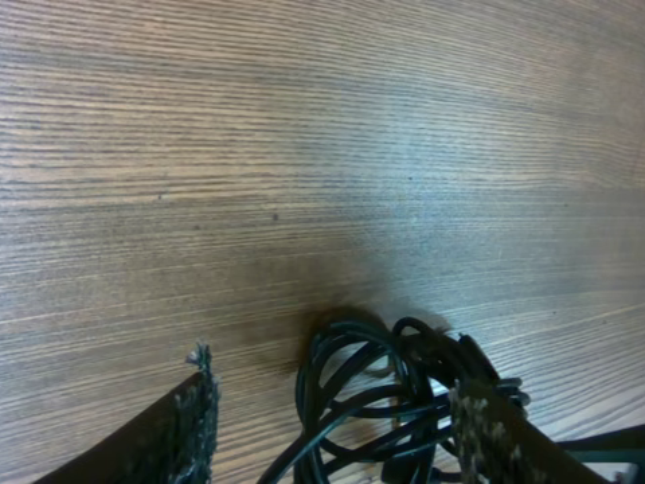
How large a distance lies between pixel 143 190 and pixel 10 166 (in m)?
0.047

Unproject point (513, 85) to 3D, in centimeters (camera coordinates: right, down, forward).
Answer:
(12.1, -9.9, 26.9)

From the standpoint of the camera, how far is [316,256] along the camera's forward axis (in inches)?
9.34

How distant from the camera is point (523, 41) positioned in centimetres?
26.4

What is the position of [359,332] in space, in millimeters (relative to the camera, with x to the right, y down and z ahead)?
(21, 52, 250)

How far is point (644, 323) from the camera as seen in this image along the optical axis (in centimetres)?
43.6

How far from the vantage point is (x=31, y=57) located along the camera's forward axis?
0.162m

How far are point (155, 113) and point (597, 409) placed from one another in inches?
19.38

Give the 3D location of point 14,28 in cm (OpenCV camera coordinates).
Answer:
(-10.9, -7.5, 15.8)

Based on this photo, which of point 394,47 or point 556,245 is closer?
point 394,47

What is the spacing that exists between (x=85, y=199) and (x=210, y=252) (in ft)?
0.186

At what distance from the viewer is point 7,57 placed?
0.522 ft

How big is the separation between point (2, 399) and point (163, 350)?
65 millimetres

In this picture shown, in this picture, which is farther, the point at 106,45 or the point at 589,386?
the point at 589,386

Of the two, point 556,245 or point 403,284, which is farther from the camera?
point 556,245

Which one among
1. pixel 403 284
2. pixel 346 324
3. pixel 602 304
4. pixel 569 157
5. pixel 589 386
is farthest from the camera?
pixel 589 386

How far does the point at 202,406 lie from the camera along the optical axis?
0.086 m

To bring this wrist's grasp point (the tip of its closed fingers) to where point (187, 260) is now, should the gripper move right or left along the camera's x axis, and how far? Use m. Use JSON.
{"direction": "left", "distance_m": 0.066}

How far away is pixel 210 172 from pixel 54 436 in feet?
0.452

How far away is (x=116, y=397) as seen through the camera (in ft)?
0.682

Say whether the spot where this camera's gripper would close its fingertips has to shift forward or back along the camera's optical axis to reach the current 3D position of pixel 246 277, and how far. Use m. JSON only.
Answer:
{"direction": "forward", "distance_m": 0.127}

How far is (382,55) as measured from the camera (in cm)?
22.4

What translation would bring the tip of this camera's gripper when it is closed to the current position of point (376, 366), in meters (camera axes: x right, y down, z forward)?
(0.031, 0.044, 0.178)

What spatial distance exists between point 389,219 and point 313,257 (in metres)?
0.051

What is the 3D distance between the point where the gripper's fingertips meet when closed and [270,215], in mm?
136

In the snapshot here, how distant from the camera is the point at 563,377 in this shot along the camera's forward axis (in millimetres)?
389

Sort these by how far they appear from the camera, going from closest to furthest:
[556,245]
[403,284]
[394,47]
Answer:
1. [394,47]
2. [403,284]
3. [556,245]
